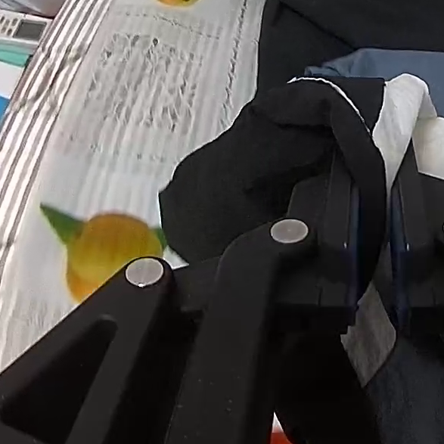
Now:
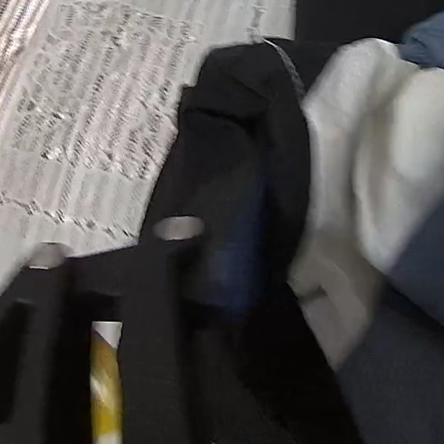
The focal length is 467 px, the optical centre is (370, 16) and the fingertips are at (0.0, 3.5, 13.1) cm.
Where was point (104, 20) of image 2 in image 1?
[138, 45]
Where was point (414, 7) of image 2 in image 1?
[326, 54]
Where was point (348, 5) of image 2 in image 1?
[289, 50]
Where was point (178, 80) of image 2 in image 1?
[190, 84]
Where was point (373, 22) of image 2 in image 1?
[302, 60]
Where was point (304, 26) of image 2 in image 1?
[262, 62]
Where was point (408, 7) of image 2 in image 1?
[322, 53]
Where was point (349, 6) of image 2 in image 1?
[289, 50]
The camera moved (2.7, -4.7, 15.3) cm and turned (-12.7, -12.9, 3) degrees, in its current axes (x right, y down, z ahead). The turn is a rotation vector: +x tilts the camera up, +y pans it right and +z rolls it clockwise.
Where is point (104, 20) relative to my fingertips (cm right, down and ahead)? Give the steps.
In image 1: (138, 45)
Lens distortion: large, but it mostly cancels out here
Corrected for the turn = (138, 45) rotated by (12.7, 12.9, -3) degrees = (256, -49)
Shift in x = 256 - 104 = 152 px
Pixels from centre = 256 - 370 = -114 px
Depth = (focal length * move right - pixels from centre * move ahead) / shift = (467 * 2.7 - (-114) * 15.3) / 152 = (1260.9 - (-1744.2)) / 152 = 3005.1 / 152 = 19.8 cm
Right of the camera ~ -12.8 cm
Down from the camera ~ 0.2 cm
Offset = (right, down, depth) - fingertips = (-12.8, 0.2, 19.8) - (0.0, 3.5, 13.1) = (-12.8, -3.3, 6.7) cm
Would closing now pinch that exact spot? no
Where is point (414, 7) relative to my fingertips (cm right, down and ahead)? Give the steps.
In image 1: (326, 54)
Lens distortion: small
Corrected for the turn = (326, 54) rotated by (12.7, 12.9, -3) degrees = (431, -51)
Shift in y = -51 - 7 = -58 px
Pixels from centre = -51 - 16 = -67 px
Depth = (focal length * move down - pixels from centre * move ahead) / shift = (467 * (-4.7) - (-67) * 15.3) / (-58) = (-2194.9 - (-1025.1)) / (-58) = -1169.8 / (-58) = 20.2 cm
Right of the camera = (x - centre x) * depth / focal length = (414 - 370) * 20.2 / 467 = 1.9 cm
Down from the camera = (y - centre y) * depth / focal length = (7 - 16) * 20.2 / 467 = -0.4 cm
Offset = (right, down, depth) - fingertips = (1.9, -0.4, 20.2) - (0.0, 3.5, 13.1) = (1.9, -3.9, 7.1) cm
Would closing now pinch that exact spot? no
